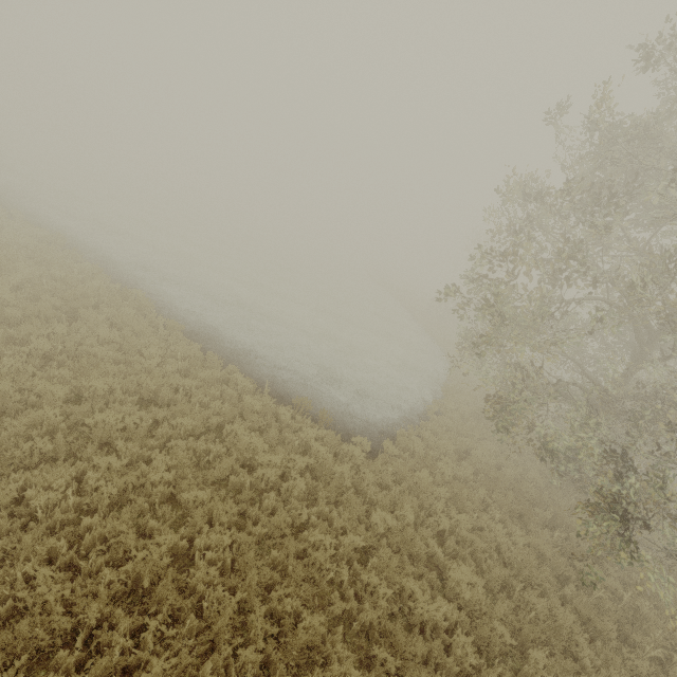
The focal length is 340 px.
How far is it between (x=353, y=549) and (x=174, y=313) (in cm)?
1106

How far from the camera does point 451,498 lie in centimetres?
952

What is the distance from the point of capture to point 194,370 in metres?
9.85

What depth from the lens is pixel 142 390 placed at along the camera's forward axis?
8398mm

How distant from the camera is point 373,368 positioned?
57.8ft

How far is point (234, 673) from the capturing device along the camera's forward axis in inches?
168

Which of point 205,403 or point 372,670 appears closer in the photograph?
point 372,670

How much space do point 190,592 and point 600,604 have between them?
9132mm

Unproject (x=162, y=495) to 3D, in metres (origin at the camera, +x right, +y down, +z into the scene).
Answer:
(-3.22, 2.87, 6.19)

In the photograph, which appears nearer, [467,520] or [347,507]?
[347,507]

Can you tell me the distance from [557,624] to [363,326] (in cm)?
2011

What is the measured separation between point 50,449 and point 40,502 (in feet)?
3.78

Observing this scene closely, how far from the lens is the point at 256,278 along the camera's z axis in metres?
25.5

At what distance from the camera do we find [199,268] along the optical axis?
70.5 feet

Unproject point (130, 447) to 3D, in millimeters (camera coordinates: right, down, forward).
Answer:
(-4109, 2164, 6691)

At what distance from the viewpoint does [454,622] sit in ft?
20.0

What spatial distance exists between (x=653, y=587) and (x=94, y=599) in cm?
973

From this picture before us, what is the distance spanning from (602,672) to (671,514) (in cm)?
323

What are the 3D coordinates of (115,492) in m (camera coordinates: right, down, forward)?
(-3.65, 2.53, 5.55)

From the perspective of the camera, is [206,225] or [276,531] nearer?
[276,531]

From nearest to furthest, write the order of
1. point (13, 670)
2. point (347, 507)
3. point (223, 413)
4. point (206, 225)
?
point (13, 670)
point (347, 507)
point (223, 413)
point (206, 225)

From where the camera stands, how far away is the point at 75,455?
641 cm

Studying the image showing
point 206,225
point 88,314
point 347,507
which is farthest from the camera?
point 206,225
